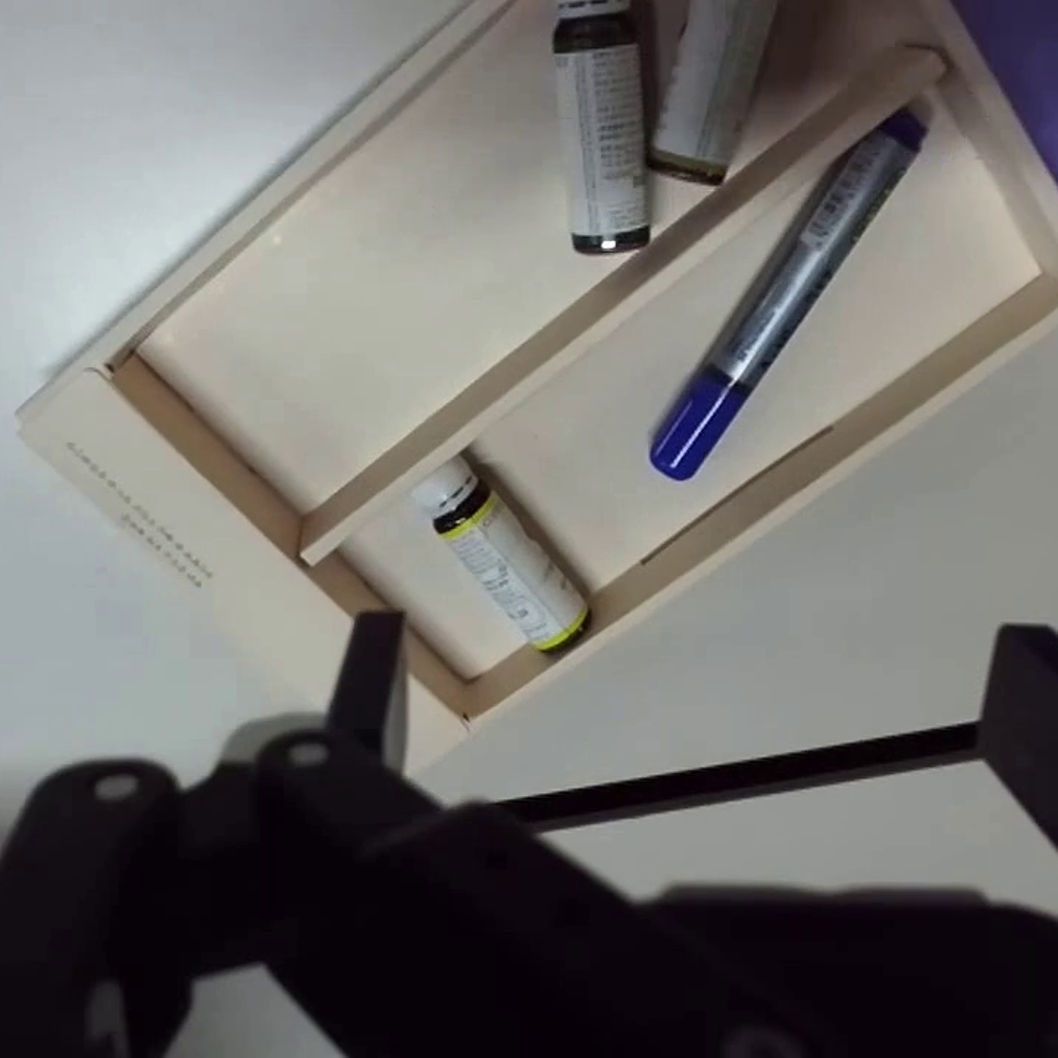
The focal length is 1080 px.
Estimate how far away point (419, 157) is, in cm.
32.5
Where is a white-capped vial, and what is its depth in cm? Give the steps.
Location: (681, 144)
Edges: (671, 72), (752, 95)
Span in pixels = √((752 − 671)² + (95 − 72)²) = 84 px
Physical span ≈ 2.3 cm
Depth = focal length × physical span / span in pixels = 1080 × 2.3 / 84 = 29.6 cm
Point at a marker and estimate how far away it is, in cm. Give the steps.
Location: (857, 185)
Edges: (661, 470), (907, 112)
Span in pixels = √((907 − 661)² + (470 − 112)²) = 434 px
Physical span ≈ 12.7 cm
Depth = focal length × physical span / span in pixels = 1080 × 12.7 / 434 = 31.6 cm
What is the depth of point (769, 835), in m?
0.441
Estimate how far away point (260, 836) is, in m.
0.112
